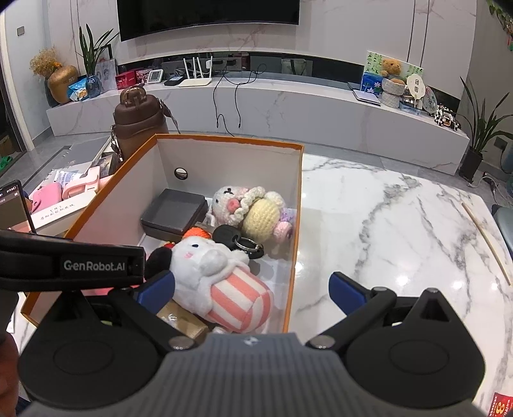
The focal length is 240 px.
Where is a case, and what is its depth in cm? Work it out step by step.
Pixel: (175, 210)
Opposite edges: (151, 237), (194, 193)
Size in pixels = √((194 − 151)² + (237 − 193)²) = 62 px
Real size ≈ 8.8 cm
Distance = focal length × real size ÷ size in pixels = 240 × 8.8 ÷ 62 = 34.1 cm
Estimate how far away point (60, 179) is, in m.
0.406
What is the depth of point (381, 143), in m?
1.226
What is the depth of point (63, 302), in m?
0.069
